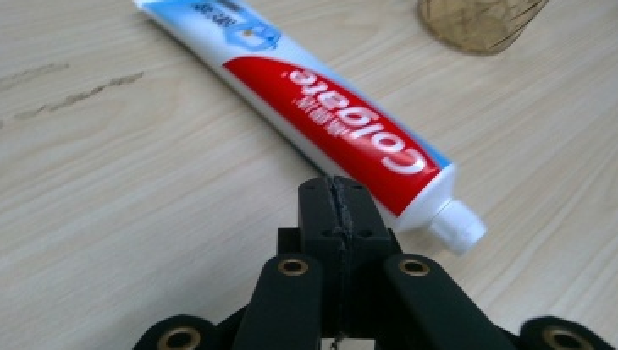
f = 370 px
Depth reading at the toothpaste tube at <320, 117>? Answer in m.
~0.155 metres.
Can you measure pixel <156, 224> to the toothpaste tube at <320, 117>? Answer in m.
~0.081 metres.
So how far is pixel <176, 240> from pixel <236, 97>? Answer in m.
~0.083 metres.
Please tell me the depth of pixel <259, 32> as seen from the camera. Answer in m.
~0.185 metres.
Is pixel <110, 29> more than 0.086 metres from where the picture was taken?
Yes.
What's the camera's distance to pixel <156, 224>? Answer in m.
~0.148 metres.
What is the depth value of pixel <432, 132>? Answer in m.
~0.204 metres.
